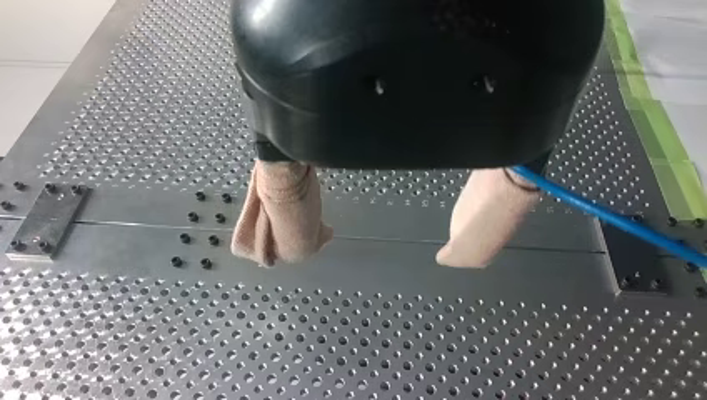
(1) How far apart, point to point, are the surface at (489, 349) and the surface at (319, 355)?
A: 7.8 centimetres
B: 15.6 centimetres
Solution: B
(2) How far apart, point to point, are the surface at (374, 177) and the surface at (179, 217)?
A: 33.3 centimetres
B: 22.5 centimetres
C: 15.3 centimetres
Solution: B
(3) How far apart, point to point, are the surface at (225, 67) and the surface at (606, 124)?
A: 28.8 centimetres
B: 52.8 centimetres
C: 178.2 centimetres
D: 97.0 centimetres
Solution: B
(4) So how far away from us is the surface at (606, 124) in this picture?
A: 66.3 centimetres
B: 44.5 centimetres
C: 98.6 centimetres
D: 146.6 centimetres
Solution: A
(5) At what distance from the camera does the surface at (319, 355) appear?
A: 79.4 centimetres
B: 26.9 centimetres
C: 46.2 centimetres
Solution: C
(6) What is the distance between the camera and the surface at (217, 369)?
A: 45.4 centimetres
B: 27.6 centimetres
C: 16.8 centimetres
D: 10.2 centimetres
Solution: A
